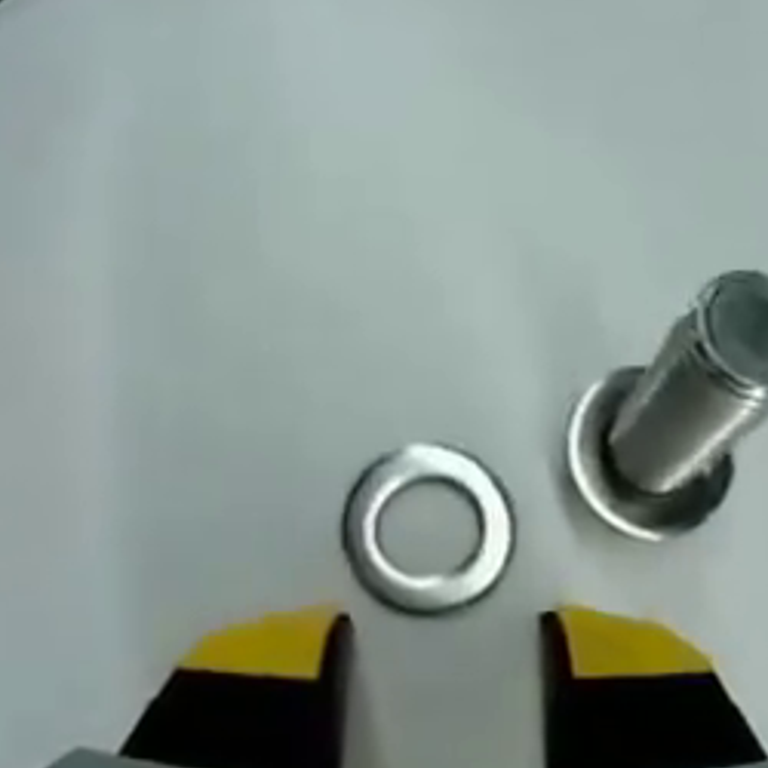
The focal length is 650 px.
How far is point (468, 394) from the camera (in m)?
0.147
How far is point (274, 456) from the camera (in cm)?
14.3
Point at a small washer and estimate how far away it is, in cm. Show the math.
Pixel: (422, 462)
Edge pixels: (345, 528), (511, 528)
Size in pixels = 511 − 345 = 166 px
Real size ≈ 3.5 cm
Distance from the camera = focal length × real size ÷ size in pixels = 650 × 3.5 ÷ 166 = 13.7 cm
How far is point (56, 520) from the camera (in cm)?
13.7
